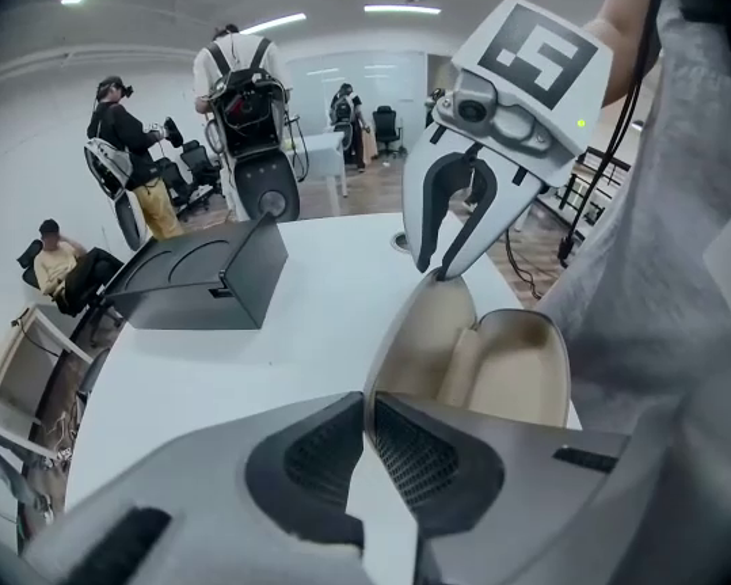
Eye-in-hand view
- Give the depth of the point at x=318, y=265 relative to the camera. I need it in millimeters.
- 282mm
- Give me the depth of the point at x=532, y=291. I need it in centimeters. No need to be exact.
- 126cm
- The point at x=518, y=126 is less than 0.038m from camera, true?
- No
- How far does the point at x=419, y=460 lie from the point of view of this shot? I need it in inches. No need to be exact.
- 3in
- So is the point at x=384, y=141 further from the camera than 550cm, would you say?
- No
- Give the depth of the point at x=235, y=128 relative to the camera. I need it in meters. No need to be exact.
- 0.70m
